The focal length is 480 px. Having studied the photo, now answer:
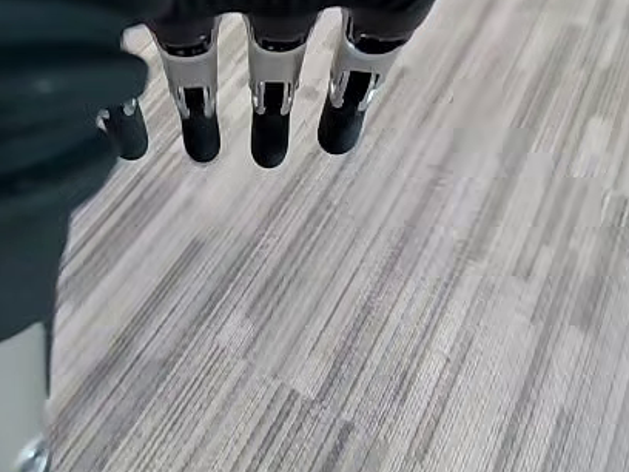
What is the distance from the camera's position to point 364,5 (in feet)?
0.328

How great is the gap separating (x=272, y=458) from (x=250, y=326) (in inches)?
5.96

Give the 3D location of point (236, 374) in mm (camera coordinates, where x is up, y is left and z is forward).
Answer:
(-158, 88, 542)

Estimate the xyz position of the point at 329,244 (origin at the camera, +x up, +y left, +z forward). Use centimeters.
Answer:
(-1.1, -1.8, 64.5)

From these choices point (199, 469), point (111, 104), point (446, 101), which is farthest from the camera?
point (446, 101)

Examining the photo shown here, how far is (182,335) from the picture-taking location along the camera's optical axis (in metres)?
0.560

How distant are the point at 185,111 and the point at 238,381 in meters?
0.428

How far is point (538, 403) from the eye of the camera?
1.881 feet

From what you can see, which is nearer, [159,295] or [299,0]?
[299,0]

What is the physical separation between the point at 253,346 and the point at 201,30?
0.479 meters

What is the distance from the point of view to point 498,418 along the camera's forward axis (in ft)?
1.834

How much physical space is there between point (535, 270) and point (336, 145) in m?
0.547

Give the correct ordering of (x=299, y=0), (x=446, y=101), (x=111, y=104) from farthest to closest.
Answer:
(x=446, y=101) > (x=299, y=0) > (x=111, y=104)

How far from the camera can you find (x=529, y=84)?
32.45 inches

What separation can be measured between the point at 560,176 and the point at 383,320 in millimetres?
337

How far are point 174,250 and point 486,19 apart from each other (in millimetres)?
650

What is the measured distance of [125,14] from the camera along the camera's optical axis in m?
0.059

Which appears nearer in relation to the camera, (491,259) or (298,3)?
(298,3)

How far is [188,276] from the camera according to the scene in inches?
23.70

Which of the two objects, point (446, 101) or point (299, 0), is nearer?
point (299, 0)

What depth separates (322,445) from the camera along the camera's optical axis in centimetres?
51.4

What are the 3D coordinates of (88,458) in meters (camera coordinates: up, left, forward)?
(-0.241, 0.242, 0.480)

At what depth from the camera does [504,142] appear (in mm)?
762
